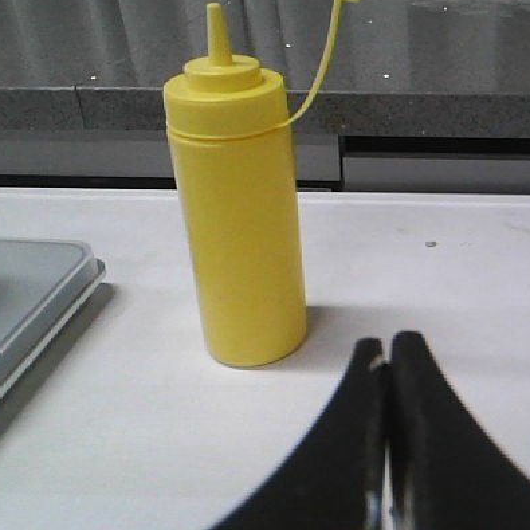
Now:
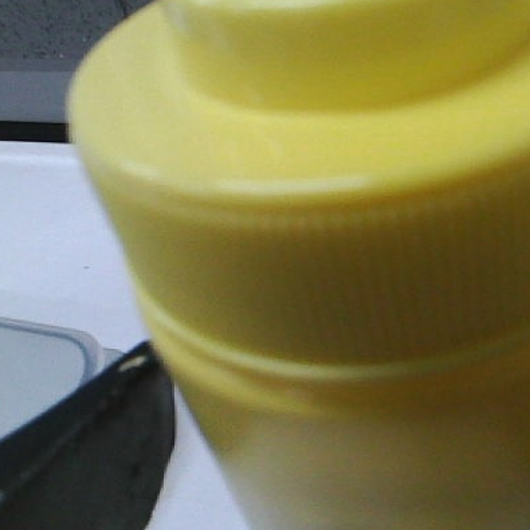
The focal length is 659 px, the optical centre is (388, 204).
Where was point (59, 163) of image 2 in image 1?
[16, 196]
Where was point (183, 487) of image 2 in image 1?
[128, 311]
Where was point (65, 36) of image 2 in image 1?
[37, 116]
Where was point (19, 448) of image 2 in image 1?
on the gripper
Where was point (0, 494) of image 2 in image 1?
on the gripper
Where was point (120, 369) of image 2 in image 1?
on the gripper
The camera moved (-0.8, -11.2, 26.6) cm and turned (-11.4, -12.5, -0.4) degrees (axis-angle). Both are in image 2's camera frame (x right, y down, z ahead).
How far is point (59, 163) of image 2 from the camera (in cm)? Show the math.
In image 1: (16, 196)
Lens distortion: small
Without the rotation = (16, 196) rotated by (11.4, 12.5, 0.4) degrees = (182, 67)
Disparity in x = 182 - 59 = 123 px
Pixels from centre = 182 - 388 = -206 px
Depth = (focal length * move right - pixels from centre * move ahead) / disparity = (659 * (-0.8) - (-206) * 26.6) / 123 = (-527.2 - (-5479.6)) / 123 = 4952.4 / 123 = 40.3 cm
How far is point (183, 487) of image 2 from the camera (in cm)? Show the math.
In image 1: (128, 311)
Lens distortion: small
Without the rotation = (128, 311) rotated by (11.4, 12.5, 0.4) degrees = (285, 175)
Disparity in y = 175 - 487 = -312 px
Pixels from centre = 175 - 204 = -29 px
Depth = (focal length * move down - pixels from centre * move ahead) / disparity = (659 * (-11.2) - (-29) * 26.6) / (-312) = (-7380.8 - (-771.4)) / (-312) = -6609.4 / (-312) = 21.2 cm
